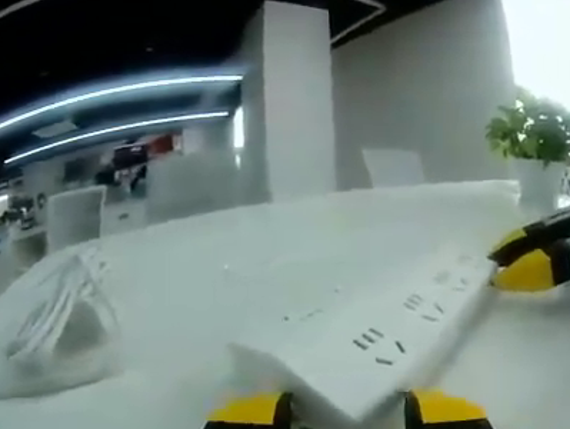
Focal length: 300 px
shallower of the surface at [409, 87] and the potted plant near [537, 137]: the potted plant near [537, 137]
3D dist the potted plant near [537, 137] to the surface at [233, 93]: 4.24 meters
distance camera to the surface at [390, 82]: 2.77 meters
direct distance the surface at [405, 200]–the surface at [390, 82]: 2.53 meters
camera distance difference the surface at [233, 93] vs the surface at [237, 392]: 4.09 meters
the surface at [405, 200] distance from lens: 0.75 meters
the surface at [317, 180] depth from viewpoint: 2.78 meters
